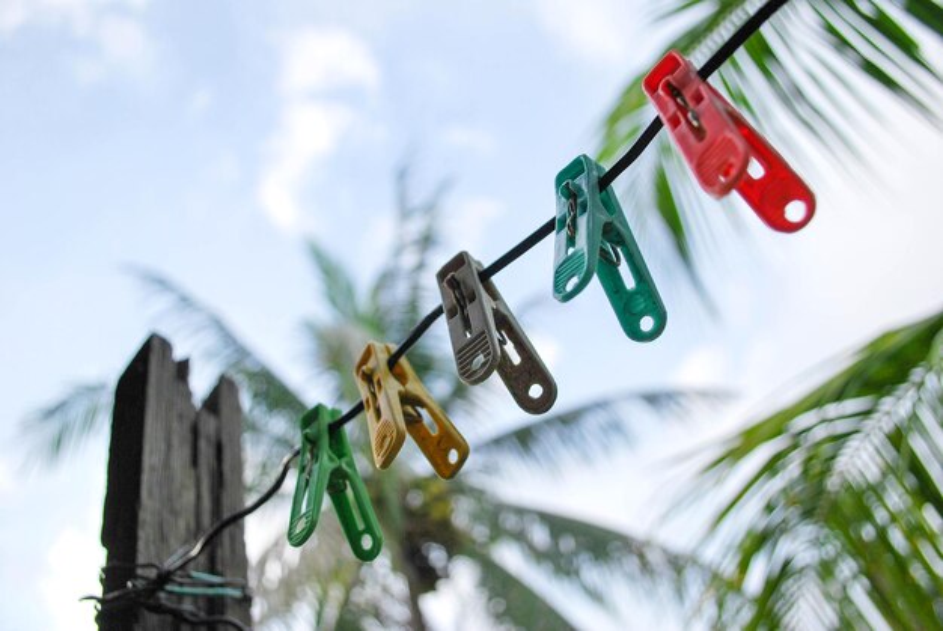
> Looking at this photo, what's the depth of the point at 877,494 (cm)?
88.9 cm
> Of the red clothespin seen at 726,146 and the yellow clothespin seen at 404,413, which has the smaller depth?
The red clothespin
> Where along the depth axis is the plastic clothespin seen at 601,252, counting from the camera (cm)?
62.7 cm
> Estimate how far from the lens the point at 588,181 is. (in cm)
61.5 cm
